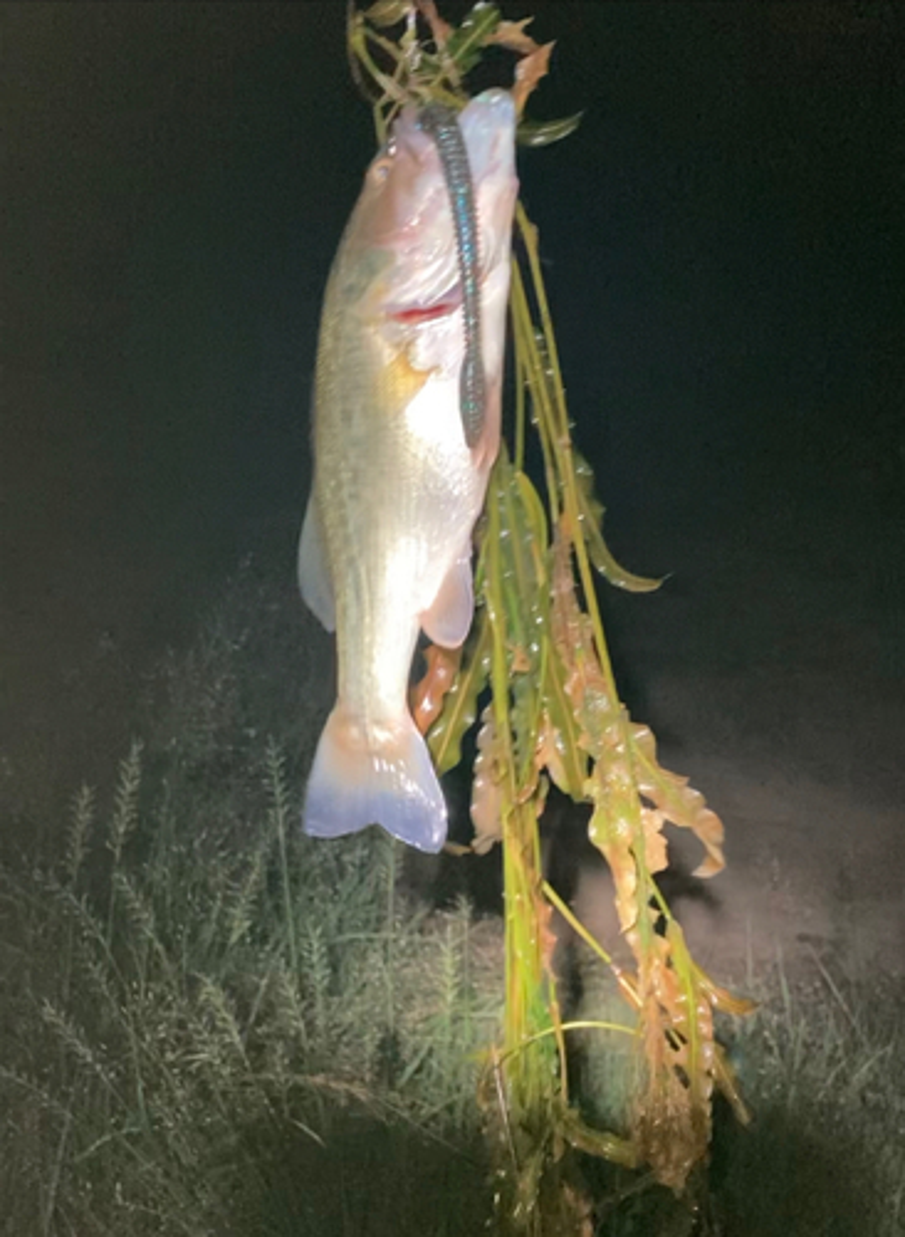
What is the longest measurement of the soft plastic worm lure at pixel (466, 256)? Use a full sentence. -> Judging from the image, the soft plastic worm lure at pixel (466, 256) is about 14.2 centimeters long.
Could a parallel gripper set to 20 centimeters close around the largemouth bass at pixel (404, 453)? Answer yes or no. -> yes
Give me the range from the camera to the largemouth bass at pixel (404, 453). Use a full sentence. -> In camera coordinates, the largemouth bass at pixel (404, 453) has a depth of 74.3 centimeters.
